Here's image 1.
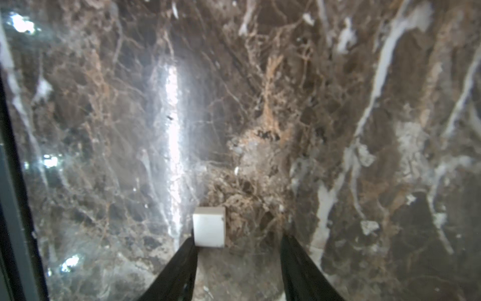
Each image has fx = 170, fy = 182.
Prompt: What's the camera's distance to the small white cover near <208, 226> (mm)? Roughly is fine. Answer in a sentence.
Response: From where the picture was taken, the small white cover near <208, 226> is about 93 mm away.

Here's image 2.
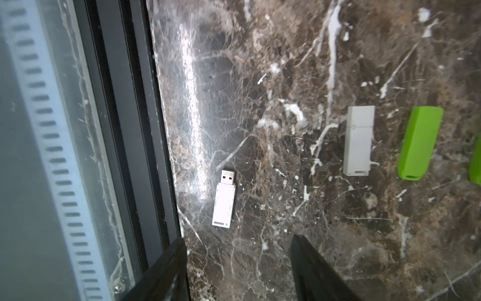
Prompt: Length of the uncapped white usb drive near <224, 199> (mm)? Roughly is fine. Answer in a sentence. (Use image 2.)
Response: The length of the uncapped white usb drive near <224, 199> is about 56 mm.

